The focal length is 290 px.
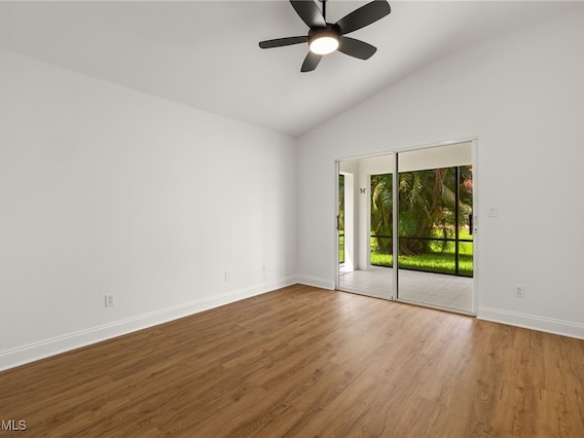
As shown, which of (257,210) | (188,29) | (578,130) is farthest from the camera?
(257,210)

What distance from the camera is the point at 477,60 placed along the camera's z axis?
3.63 metres

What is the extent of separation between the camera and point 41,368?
2383 millimetres

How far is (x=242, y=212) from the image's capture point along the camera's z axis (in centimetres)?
442

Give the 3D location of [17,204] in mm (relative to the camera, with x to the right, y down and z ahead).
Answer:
(-2362, -127, 2430)

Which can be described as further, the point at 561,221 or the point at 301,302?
the point at 301,302

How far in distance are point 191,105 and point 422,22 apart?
2829 millimetres

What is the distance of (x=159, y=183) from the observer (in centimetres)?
341

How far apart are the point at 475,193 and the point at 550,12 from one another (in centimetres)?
200

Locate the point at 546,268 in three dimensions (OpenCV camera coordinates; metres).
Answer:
(2.78, 0.55, 3.24)

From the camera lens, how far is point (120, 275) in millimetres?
3070

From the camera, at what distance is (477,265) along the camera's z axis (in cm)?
363

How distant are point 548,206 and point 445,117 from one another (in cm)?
155

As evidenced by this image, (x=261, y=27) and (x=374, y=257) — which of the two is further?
(x=374, y=257)

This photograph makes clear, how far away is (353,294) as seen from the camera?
4596 mm

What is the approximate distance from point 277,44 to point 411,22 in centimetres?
168

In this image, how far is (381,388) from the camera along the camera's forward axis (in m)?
2.14

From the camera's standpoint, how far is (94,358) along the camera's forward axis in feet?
8.41

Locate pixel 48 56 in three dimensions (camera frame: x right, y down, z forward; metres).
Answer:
(-2.16, -1.44, 2.51)

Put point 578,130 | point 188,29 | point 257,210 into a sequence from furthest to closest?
point 257,210
point 578,130
point 188,29

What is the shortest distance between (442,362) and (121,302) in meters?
3.20

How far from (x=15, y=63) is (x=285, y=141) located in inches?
140

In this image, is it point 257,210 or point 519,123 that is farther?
point 257,210
